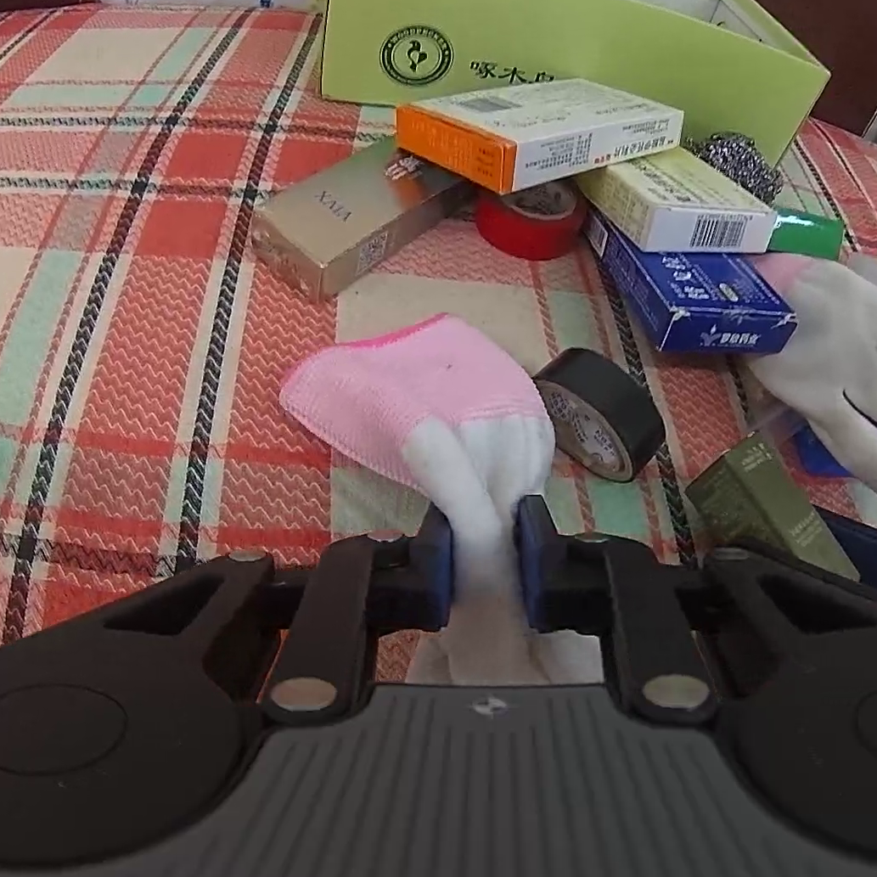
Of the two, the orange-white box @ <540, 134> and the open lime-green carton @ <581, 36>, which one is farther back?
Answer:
The open lime-green carton.
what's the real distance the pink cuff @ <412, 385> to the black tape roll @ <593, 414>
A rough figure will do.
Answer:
2 inches.
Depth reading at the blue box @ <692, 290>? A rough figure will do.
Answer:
9 inches.
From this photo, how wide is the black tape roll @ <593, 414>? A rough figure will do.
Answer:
2 inches.
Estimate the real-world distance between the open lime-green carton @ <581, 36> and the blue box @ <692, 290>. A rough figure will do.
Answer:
6 inches.
